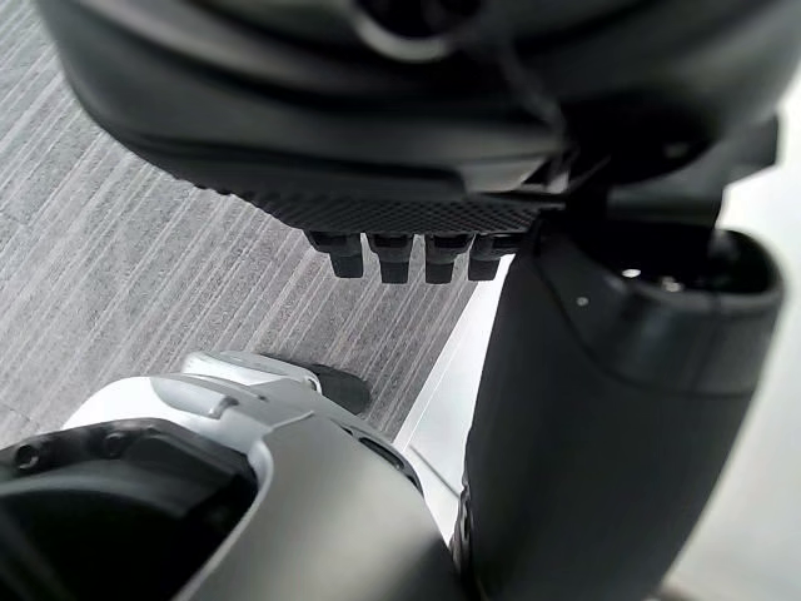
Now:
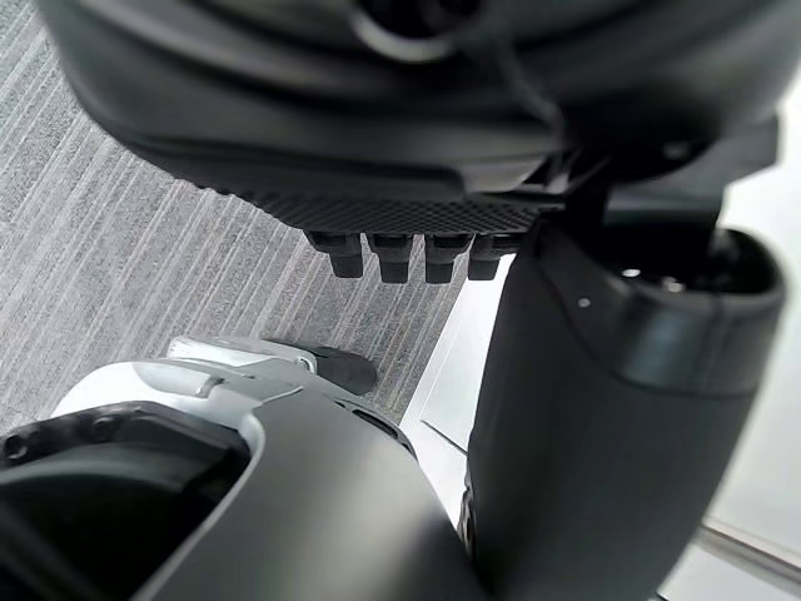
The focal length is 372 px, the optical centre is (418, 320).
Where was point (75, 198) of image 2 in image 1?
[92, 206]
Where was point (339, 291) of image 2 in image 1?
[338, 310]
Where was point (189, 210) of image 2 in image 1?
[199, 224]
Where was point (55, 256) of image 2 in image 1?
[66, 260]
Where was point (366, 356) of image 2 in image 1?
[359, 376]
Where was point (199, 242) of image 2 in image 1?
[206, 254]
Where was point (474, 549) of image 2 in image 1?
on the gripper
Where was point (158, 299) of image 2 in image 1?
[160, 307]
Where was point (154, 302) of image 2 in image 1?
[156, 310]
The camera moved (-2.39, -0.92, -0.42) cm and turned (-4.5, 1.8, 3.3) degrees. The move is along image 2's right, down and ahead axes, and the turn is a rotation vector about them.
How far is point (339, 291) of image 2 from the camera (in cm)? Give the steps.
Match in image 1: (338, 310)
Lens distortion: small
Corrected for the turn = (338, 310) rotated by (4.5, -1.8, -3.3) degrees = (324, 286)
Shift in x = 324 - 339 = -15 px
Pixels from centre = 324 - 418 = -94 px
Depth = (focal length × move right - pixels from centre × move ahead) / shift = (372 × (-2.39) - (-94) × (-0.42)) / (-15) = (-889.08 - 39.48) / (-15) = -928.56 / (-15) = 61.9 cm
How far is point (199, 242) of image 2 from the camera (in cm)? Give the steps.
Match in image 1: (206, 254)
Lens distortion: small
Corrected for the turn = (206, 254) rotated by (4.5, -1.8, -3.3) degrees = (182, 235)
Shift in x = 182 - 199 = -17 px
Pixels from centre = 182 - 418 = -236 px
Depth = (focal length × move right - pixels from centre × move ahead) / shift = (372 × (-2.39) - (-236) × (-0.42)) / (-17) = (-889.08 - 99.12) / (-17) = -988.2 / (-17) = 58.1 cm
